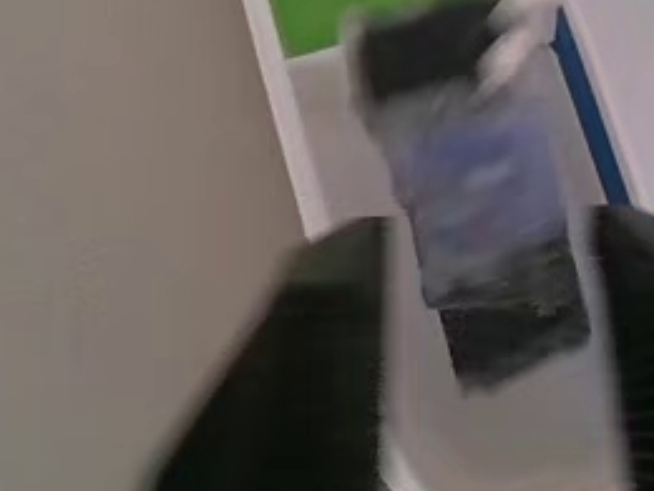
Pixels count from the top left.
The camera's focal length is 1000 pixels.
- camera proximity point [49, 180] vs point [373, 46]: point [373, 46]
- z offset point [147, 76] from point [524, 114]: 5.2cm
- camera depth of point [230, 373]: 7.9cm
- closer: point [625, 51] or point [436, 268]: point [436, 268]
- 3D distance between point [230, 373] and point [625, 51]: 8.6cm
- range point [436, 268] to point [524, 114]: 1.8cm
